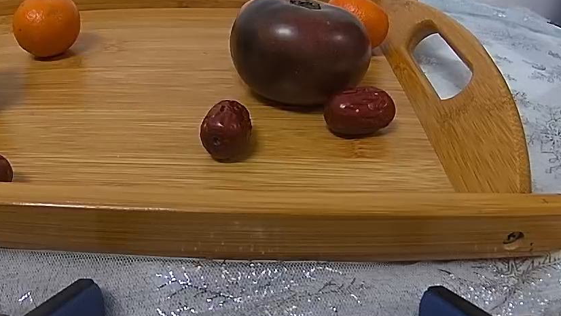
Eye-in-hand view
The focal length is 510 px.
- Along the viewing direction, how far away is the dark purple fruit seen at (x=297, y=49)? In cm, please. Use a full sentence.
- Along the camera's viewing axis, the dark purple fruit seen at (x=297, y=49) is 21.1 centimetres out.
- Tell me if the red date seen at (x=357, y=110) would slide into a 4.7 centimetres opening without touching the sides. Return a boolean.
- True
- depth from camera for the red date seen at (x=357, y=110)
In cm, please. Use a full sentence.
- In camera coordinates, the red date seen at (x=357, y=110) has a depth of 20.8 centimetres.
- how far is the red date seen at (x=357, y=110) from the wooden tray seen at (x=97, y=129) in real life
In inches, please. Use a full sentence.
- Between the wooden tray seen at (x=97, y=129) and the red date seen at (x=357, y=110), the distance is 4.5 inches.
